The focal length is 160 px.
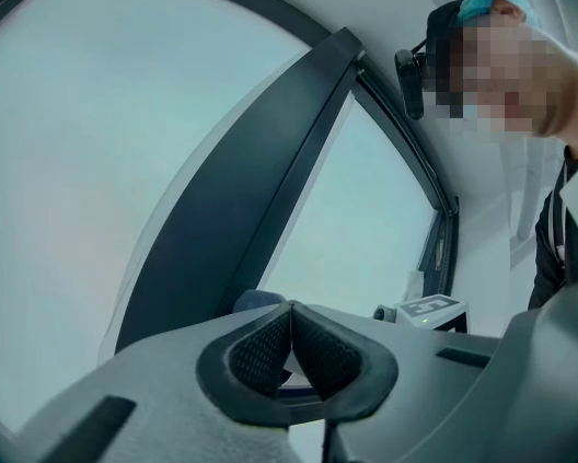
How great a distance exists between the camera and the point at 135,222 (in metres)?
0.251

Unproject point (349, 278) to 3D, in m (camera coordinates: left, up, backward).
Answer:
(-0.194, -0.152, -0.504)

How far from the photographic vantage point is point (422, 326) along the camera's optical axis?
105 millimetres

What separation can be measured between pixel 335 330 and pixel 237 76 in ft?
1.588

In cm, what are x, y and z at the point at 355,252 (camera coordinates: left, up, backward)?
(-20.8, -6.7, -50.0)

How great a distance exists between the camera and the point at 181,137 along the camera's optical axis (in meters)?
0.268

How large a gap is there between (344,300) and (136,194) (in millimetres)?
617

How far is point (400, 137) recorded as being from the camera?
0.448m

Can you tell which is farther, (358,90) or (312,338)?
(358,90)

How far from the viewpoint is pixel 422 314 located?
0.126 metres

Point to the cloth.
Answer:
[257,301]

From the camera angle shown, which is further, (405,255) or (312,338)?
(405,255)

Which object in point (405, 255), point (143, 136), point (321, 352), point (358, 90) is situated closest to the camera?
point (321, 352)

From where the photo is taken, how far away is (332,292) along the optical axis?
48.1 centimetres

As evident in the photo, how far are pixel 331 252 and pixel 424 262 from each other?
22.36 inches

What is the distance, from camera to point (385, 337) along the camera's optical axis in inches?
2.37

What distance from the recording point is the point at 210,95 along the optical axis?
275 millimetres

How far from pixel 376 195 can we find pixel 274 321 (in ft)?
1.794
